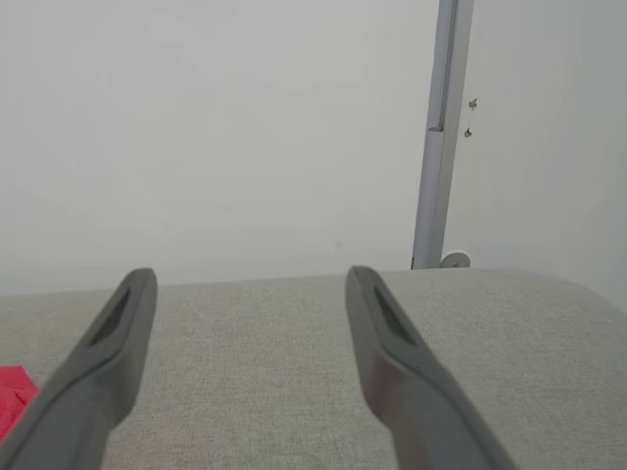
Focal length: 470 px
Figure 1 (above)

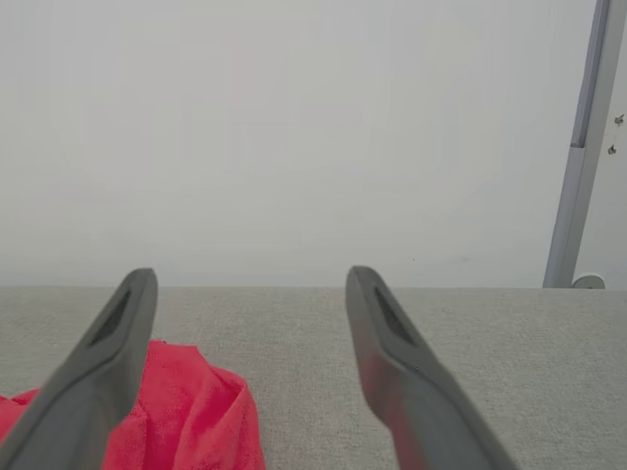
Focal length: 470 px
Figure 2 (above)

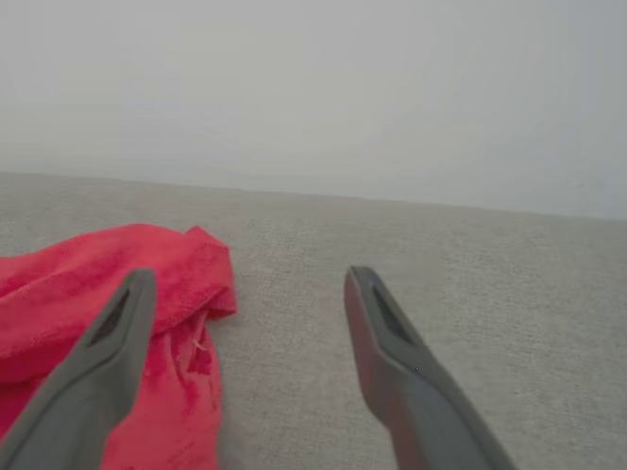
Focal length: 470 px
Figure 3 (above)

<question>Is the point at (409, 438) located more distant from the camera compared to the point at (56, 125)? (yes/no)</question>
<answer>No.</answer>
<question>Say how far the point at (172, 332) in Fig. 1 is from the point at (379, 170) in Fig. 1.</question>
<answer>~13.6 in.</answer>
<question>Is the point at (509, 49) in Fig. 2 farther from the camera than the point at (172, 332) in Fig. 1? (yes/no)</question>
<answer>Yes.</answer>
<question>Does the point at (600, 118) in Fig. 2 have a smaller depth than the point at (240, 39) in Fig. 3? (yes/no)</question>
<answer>No.</answer>
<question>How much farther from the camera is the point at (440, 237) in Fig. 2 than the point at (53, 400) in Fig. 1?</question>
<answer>22.4 in.</answer>
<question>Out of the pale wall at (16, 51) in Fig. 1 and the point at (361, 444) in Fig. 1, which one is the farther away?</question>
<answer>The pale wall at (16, 51) in Fig. 1.</answer>
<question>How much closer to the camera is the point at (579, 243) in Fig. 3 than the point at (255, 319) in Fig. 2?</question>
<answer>2.3 in.</answer>
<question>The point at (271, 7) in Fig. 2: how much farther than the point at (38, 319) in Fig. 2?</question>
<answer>~4.1 in.</answer>
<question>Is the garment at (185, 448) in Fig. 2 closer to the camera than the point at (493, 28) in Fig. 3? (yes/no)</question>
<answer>Yes.</answer>
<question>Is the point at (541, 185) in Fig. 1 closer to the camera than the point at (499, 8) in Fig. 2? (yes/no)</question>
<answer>No.</answer>
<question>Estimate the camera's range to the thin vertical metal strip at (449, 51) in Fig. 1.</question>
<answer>~23.7 in.</answer>
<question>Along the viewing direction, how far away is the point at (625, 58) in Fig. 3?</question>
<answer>~18.8 in.</answer>
